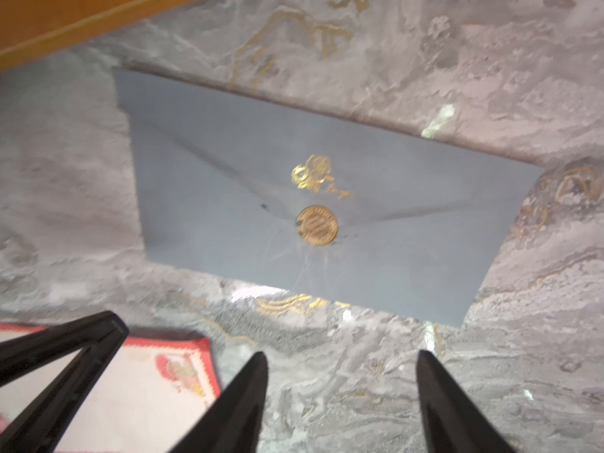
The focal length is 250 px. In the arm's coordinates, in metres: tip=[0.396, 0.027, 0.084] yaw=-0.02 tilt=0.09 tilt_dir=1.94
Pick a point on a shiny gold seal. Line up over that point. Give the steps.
Shiny gold seal: pixel (316, 226)
Where the gripper would land: (345, 262)
Error right in the image ≈ -0.017 m
Error up in the image ≈ 0.024 m
Image right, in the arm's axes = (cos(yaw), sin(yaw)) = (cos(-0.02), sin(-0.02)) = (1.000, -0.020)
Image up, in the arm's axes = (-sin(yaw), cos(yaw)) = (0.020, 1.000)
Move = error right · image right + error up · image up = -0.017 · (1.000, -0.020) + 0.024 · (0.020, 1.000) = (-0.017, 0.024) m
Target = tip + move = (0.396, 0.027) + (-0.017, 0.024) = (0.379, 0.051) m
Distance to move = √((-0.017)² + 0.024²) = 0.029 m
Lined up already (within 0.02 m)? 0.029 ≥ 0.02, so no
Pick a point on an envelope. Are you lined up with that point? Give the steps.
Envelope: pixel (251, 156)
Where the gripper would land: (345, 262)
Error right in the image ≈ -0.052 m
Error up in the image ≈ 0.062 m
Image right, in the arm's axes = (cos(yaw), sin(yaw)) = (cos(-0.02), sin(-0.02)) = (1.000, -0.020)
Image up, in the arm's axes = (-sin(yaw), cos(yaw)) = (0.020, 1.000)
Move = error right · image right + error up · image up = -0.052 · (1.000, -0.020) + 0.062 · (0.020, 1.000) = (-0.051, 0.063) m
Target = tip + move = (0.396, 0.027) + (-0.051, 0.063) = (0.345, 0.090) m
Distance to move = √((-0.051)² + 0.063²) = 0.081 m
Lined up (within 0.02 m)? 0.081 ≥ 0.02, so no
